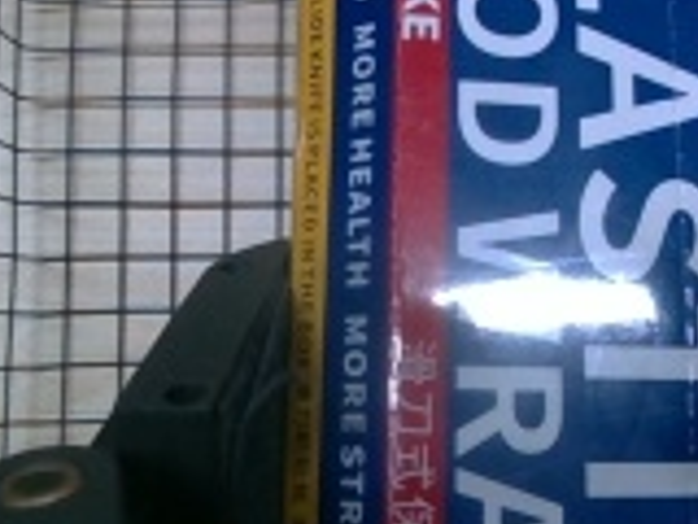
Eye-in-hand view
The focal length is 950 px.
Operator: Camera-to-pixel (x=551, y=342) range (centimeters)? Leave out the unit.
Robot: 8.4
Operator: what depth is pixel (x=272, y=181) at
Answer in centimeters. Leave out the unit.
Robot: 24.1
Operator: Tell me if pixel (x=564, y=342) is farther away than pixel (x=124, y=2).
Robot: no
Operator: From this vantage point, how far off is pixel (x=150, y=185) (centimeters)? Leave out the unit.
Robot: 24.2
